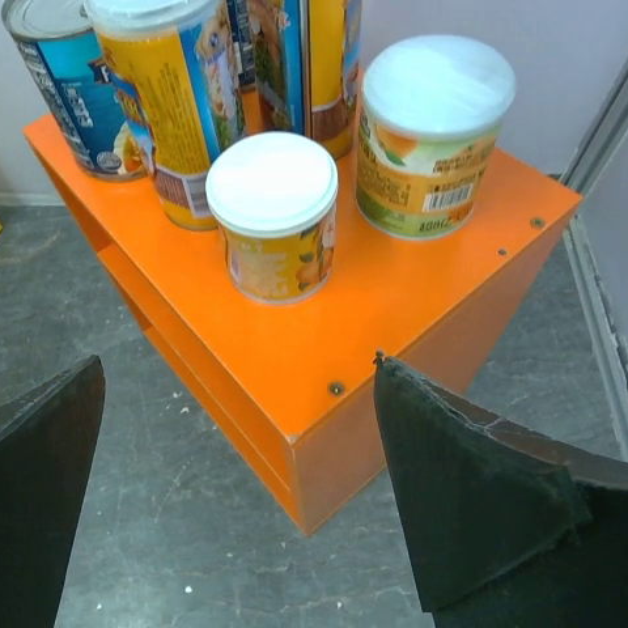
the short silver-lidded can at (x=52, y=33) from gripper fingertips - 246 mm
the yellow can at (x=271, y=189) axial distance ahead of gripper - 124 mm
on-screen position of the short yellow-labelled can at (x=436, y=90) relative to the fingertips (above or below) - above
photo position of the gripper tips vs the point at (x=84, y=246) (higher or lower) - lower
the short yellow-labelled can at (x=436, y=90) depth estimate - 250 mm
